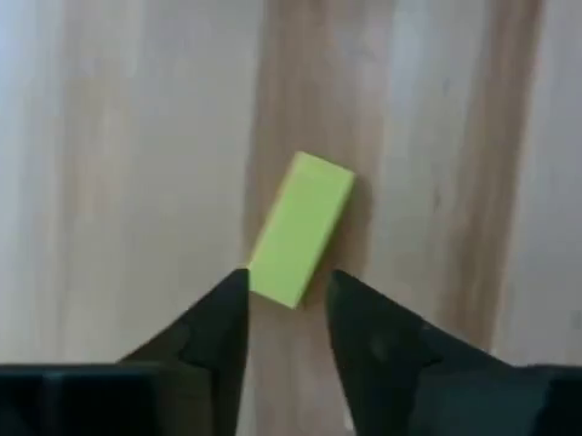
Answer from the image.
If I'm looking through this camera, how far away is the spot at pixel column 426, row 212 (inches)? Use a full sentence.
The range from the camera to the spot at pixel column 426, row 212 is 5.2 in.

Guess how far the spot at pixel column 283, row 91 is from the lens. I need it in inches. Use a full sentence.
The z-distance from the camera to the spot at pixel column 283, row 91 is 5.2 in.

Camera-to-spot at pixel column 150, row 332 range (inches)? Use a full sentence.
The estimated depth of the spot at pixel column 150, row 332 from the camera is 5.6 in.

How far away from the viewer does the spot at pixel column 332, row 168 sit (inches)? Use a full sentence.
The spot at pixel column 332, row 168 sits 4.9 in from the camera.

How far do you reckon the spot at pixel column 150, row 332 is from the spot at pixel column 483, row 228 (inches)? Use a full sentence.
The 3D distance between the spot at pixel column 150, row 332 and the spot at pixel column 483, row 228 comes to 4.7 in.

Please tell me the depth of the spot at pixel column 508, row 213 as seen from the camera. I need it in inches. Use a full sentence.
Looking through the camera, the spot at pixel column 508, row 213 is about 5.1 in away.

